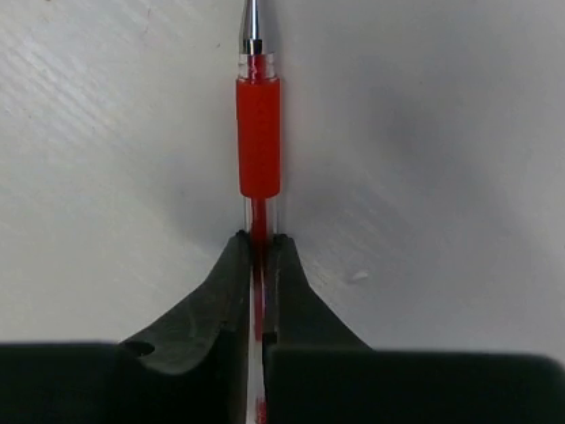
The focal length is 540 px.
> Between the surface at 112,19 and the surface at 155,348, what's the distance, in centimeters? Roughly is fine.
8cm
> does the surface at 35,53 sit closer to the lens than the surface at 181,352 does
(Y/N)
N
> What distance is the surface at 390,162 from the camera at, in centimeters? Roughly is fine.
14cm
